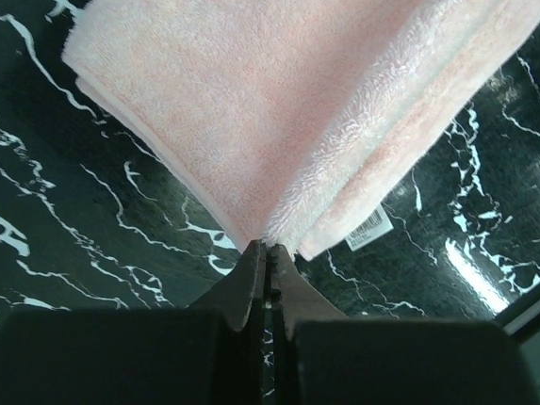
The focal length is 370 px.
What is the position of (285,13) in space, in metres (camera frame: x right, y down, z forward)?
(0.007, -0.088, 0.170)

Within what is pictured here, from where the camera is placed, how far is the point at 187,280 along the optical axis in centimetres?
24.2

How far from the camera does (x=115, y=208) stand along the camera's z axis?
22.3cm

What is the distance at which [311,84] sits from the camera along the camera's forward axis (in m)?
0.168

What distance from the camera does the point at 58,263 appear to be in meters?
0.229

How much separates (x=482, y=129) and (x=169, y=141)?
0.193 metres

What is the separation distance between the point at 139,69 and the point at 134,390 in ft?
0.554

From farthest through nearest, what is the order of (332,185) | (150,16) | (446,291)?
1. (446,291)
2. (150,16)
3. (332,185)

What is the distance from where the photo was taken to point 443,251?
0.842 ft

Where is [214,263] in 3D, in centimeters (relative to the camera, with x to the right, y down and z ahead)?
(-3.6, 4.0, 24.1)

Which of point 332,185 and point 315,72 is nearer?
point 332,185

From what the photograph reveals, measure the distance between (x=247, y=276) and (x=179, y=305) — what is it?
162mm

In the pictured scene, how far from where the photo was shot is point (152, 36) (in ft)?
0.557

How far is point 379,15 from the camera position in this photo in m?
0.158

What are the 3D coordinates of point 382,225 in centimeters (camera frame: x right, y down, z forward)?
(7.5, 1.5, 24.5)

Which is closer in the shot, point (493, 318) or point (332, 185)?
point (332, 185)

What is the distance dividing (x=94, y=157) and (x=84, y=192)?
0.022m

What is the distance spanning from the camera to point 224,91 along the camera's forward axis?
17.4 cm

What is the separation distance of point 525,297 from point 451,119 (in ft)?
0.534

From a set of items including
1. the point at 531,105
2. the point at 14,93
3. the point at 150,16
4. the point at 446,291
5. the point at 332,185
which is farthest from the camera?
the point at 446,291

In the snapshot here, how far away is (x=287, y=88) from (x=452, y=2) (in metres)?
0.074

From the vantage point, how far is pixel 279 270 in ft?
0.355

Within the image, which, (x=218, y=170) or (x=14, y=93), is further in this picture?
(x=14, y=93)
